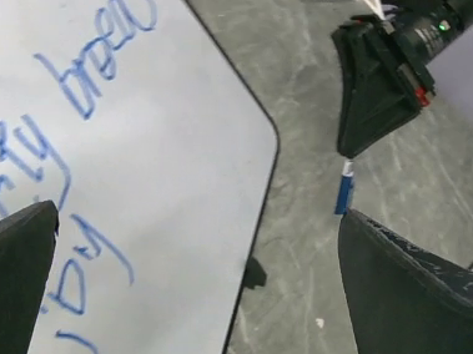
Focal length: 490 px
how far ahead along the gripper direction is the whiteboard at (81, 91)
14.6 centimeters
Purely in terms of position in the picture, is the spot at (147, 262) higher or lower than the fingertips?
lower
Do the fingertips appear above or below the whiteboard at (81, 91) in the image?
below
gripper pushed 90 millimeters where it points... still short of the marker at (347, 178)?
yes
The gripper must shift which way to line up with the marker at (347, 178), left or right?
right
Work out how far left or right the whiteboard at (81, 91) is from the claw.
left: 8.1 centimeters
